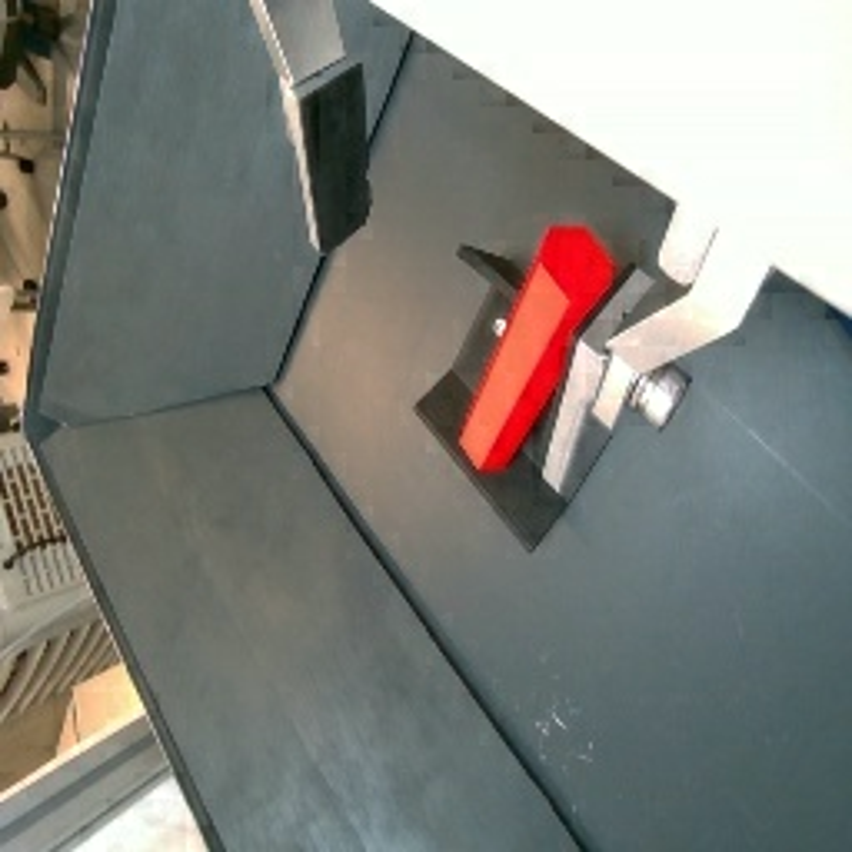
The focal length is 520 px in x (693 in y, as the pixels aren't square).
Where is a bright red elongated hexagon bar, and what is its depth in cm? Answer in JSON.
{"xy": [574, 274], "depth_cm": 25.0}
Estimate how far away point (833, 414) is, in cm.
29.1
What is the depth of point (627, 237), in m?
0.343
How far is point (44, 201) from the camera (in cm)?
220.3
